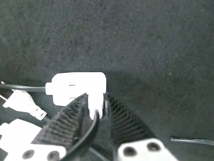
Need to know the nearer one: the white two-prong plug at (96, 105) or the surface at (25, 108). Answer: The white two-prong plug at (96, 105)
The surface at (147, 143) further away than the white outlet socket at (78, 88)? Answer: Nope
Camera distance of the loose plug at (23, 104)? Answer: 0.156 meters
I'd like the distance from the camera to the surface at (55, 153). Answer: 0.074 meters
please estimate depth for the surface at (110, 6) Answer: 0.145 meters
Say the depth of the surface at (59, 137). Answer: 0.085 meters
